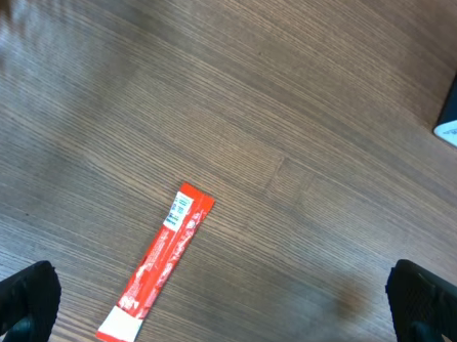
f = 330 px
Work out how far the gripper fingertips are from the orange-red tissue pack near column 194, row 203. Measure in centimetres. About 22.1cm
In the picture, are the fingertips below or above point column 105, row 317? Above
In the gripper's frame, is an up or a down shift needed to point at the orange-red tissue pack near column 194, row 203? Down
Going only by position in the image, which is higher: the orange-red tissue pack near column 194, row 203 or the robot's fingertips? The orange-red tissue pack near column 194, row 203
